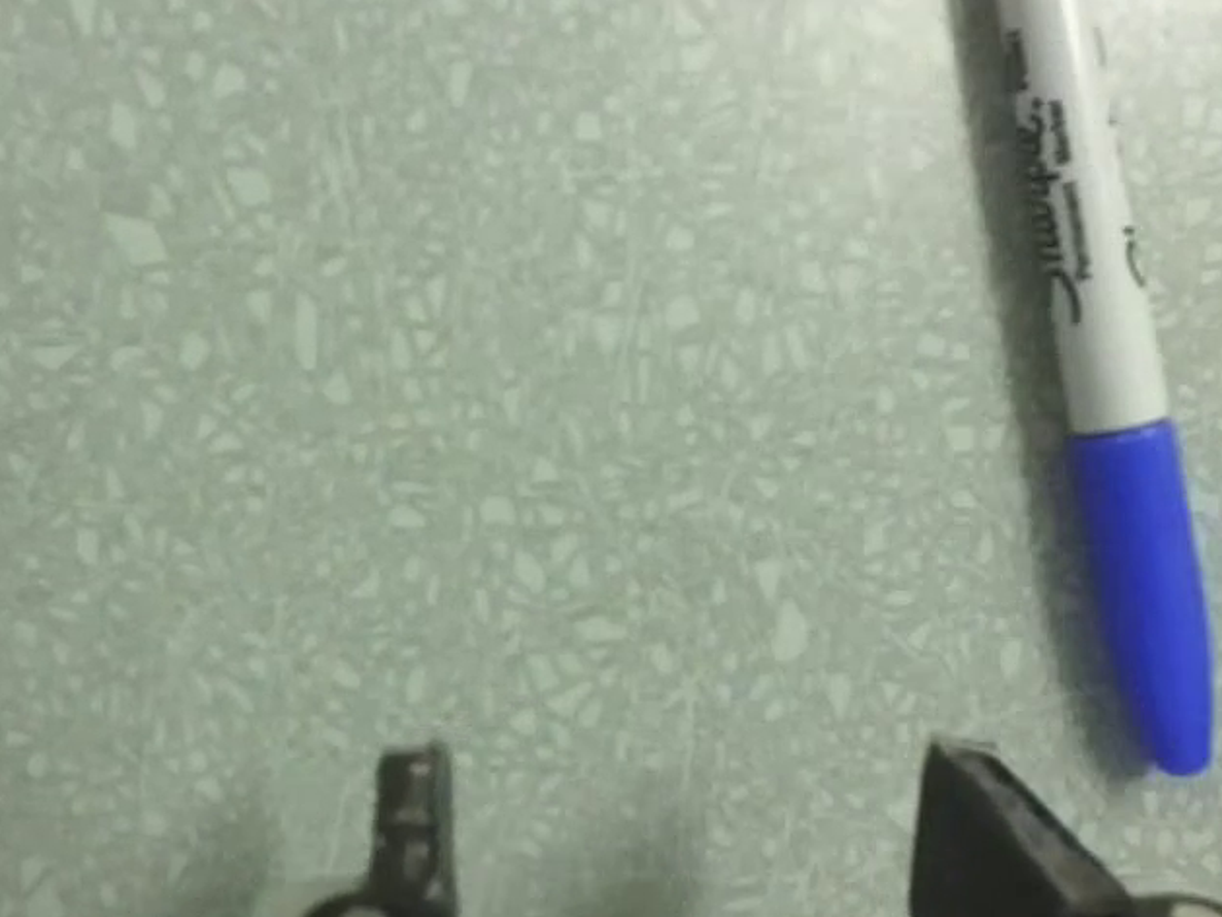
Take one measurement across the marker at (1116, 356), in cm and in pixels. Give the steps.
Real size ≈ 1.3 cm
Edge pixels: (1062, 367), (1159, 349)
Size in the image = √((1159 − 1062)² + (367 − 349)²) = 99 px
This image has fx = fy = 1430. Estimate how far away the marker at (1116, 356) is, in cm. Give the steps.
Distance from the camera = focal length × real size ÷ size in the image = 1430 × 1.3 ÷ 99 = 18.8 cm
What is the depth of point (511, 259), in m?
0.192
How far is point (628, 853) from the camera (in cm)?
20.8
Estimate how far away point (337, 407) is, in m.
0.195
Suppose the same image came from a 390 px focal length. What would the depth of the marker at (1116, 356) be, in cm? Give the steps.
Distance from the camera = focal length × real size ÷ size in the image = 390 × 1.3 ÷ 99 = 5.1 cm
